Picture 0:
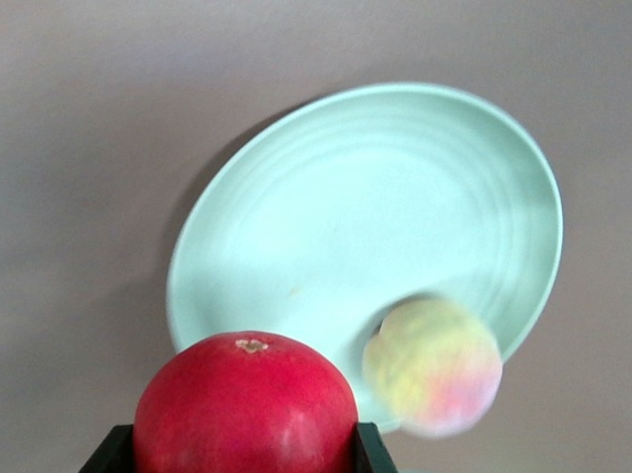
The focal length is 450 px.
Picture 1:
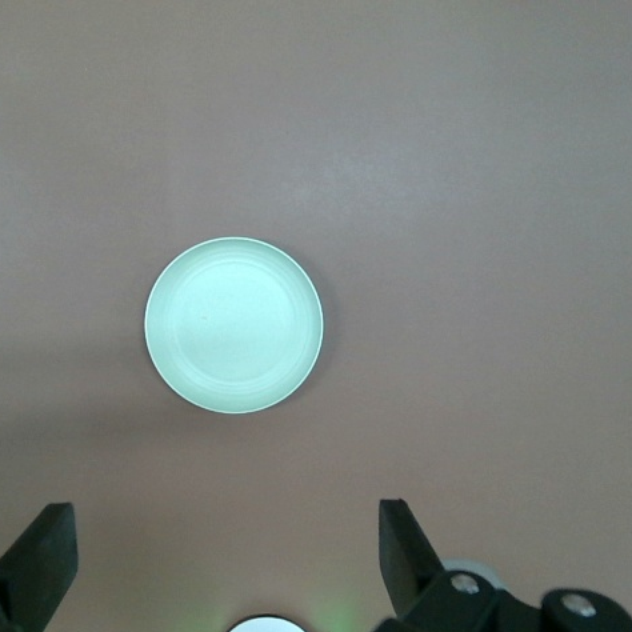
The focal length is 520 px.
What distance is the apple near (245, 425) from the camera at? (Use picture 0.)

11.7 centimeters from the camera.

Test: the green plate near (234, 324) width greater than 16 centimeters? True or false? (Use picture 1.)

true

